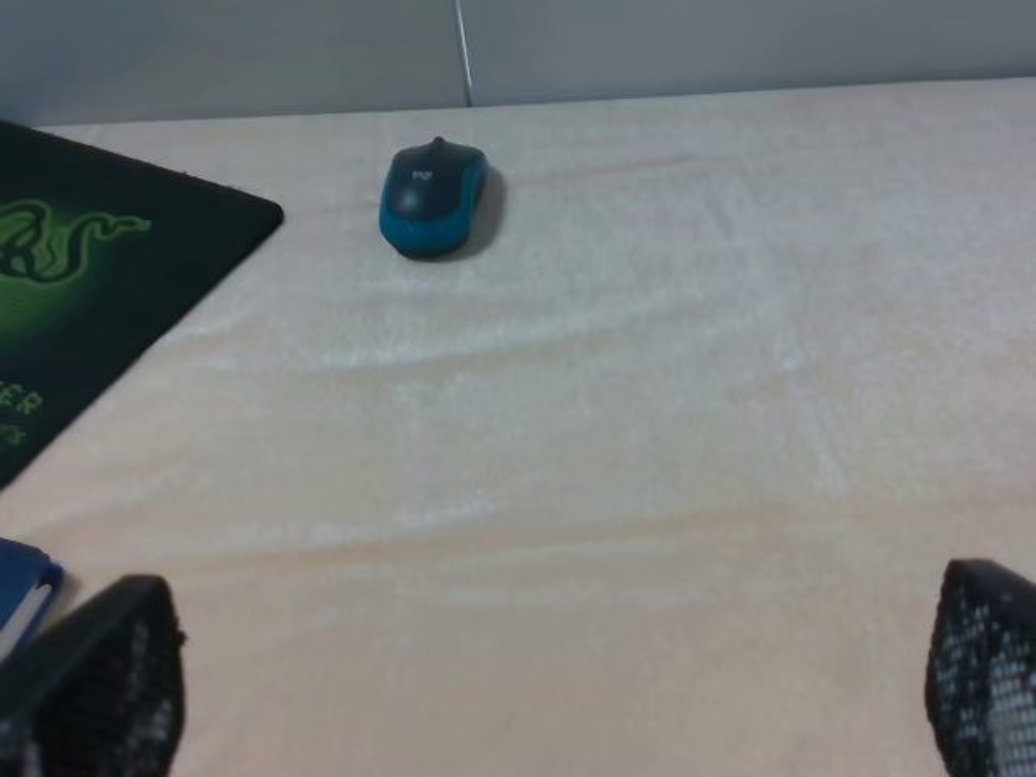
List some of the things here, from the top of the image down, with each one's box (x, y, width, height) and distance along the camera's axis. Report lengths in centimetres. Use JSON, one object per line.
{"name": "black mouse pad", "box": [0, 123, 283, 364], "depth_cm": 58.7}
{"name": "blue computer mouse", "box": [379, 138, 108, 121], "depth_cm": 54.7}

